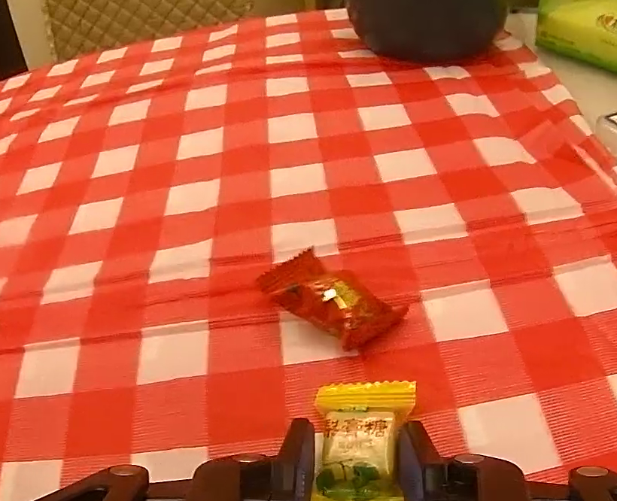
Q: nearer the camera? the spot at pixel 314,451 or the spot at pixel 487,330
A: spot at pixel 314,451
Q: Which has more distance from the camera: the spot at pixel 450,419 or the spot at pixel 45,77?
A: spot at pixel 45,77
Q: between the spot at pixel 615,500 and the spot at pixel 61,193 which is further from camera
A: spot at pixel 61,193
